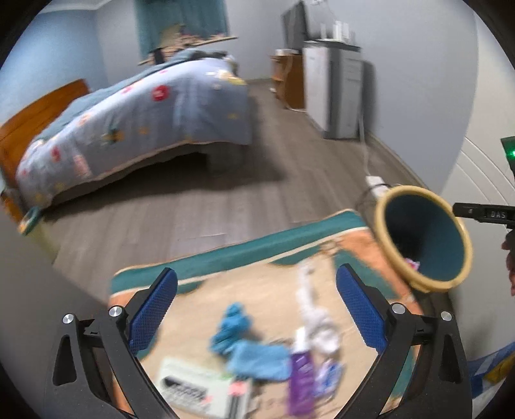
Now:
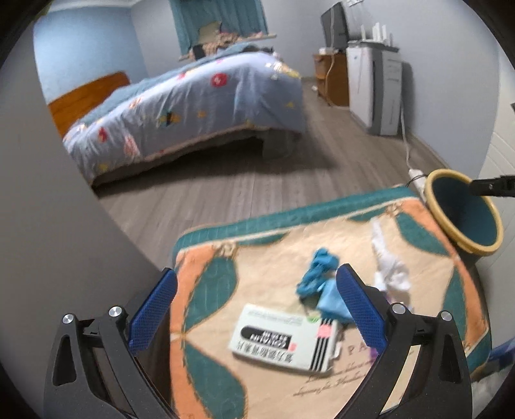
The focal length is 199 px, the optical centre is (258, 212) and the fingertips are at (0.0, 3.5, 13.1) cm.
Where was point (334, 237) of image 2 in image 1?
[254, 285]
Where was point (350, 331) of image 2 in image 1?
[269, 386]
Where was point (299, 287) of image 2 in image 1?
[210, 345]
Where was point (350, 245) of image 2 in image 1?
[271, 294]
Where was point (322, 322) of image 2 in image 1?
[236, 379]
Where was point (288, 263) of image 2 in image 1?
[206, 314]
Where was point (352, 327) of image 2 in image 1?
[271, 383]
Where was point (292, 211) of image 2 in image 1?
[212, 253]
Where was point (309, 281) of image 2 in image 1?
[217, 342]
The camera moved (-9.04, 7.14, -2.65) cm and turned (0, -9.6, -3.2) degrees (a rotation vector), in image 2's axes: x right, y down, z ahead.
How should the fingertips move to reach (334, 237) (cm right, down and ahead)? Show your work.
Same point in image 1: (254, 285)
Lens distortion: too large to triangulate
Depth ~ 31.7 cm
Right of the camera ~ 12.9 cm
Down from the camera ~ 4.2 cm
From the fingertips = (right, down, depth) - fingertips = (12.9, 4.2, 31.7) - (0.0, 3.5, 13.1) = (12.9, 0.7, 18.6) cm
Between the fingers? no
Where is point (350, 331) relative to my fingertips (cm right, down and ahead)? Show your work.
Same point in image 1: (269, 386)
Lens distortion: too large to triangulate
Depth ~ 20.9 cm
Right of the camera ~ 12.3 cm
Down from the camera ~ 15.9 cm
From the fingertips = (right, down, depth) - fingertips = (12.3, 15.9, 20.9) - (0.0, 3.5, 13.1) = (12.3, 12.4, 7.8) cm
Between the fingers? no
